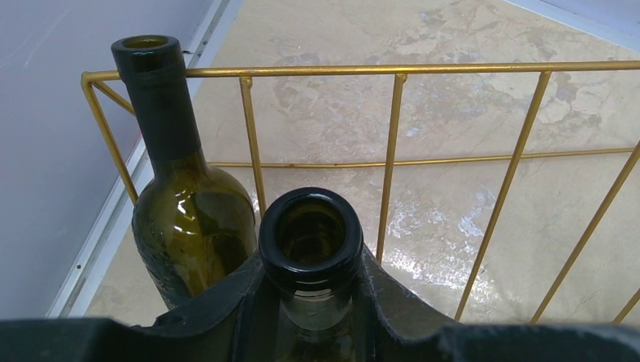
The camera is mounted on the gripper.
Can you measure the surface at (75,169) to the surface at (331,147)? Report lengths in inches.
10.5 inches.
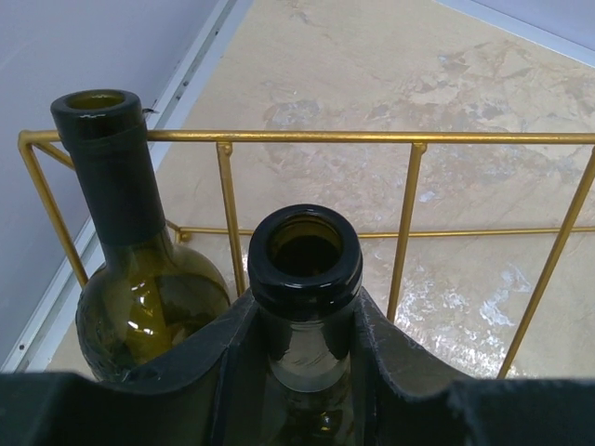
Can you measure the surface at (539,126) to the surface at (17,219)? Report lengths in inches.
19.3 inches.
